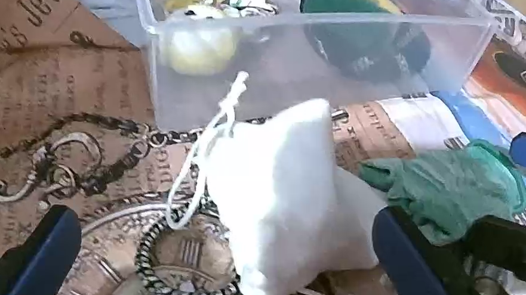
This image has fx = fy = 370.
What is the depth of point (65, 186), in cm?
16.9
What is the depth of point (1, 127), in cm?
19.1
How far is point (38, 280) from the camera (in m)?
0.074
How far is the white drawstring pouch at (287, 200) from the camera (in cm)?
12.0
